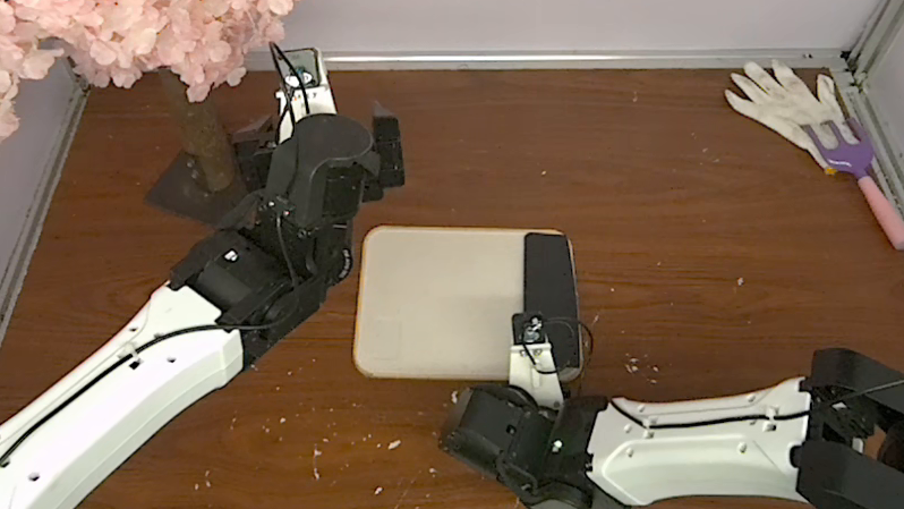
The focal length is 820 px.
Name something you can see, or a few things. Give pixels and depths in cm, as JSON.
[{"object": "purple pink garden rake", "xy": [853, 154], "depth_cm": 111.1}, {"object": "white work glove", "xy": [776, 102], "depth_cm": 117.9}]
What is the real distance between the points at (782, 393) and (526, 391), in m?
0.315
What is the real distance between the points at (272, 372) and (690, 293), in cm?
50.1
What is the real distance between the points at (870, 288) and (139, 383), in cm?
87.7
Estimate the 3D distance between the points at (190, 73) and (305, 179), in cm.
34.5
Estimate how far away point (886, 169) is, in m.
1.135
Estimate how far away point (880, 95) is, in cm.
124.2
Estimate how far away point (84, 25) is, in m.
0.682
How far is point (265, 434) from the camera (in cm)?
88.5
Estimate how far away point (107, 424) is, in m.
0.463
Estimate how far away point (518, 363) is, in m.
0.804
